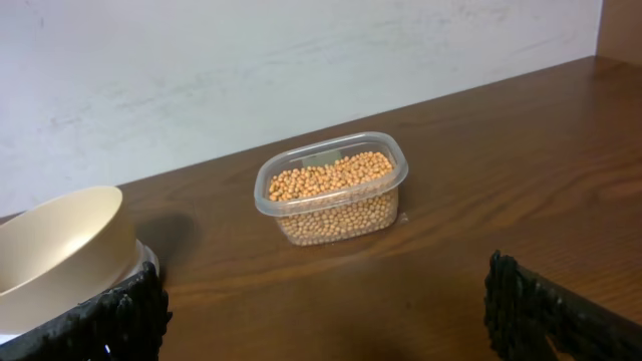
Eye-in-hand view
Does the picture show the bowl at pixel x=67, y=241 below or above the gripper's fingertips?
above
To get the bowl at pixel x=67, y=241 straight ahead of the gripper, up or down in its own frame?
down
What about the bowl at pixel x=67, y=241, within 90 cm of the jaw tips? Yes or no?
yes
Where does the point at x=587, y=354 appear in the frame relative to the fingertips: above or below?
below
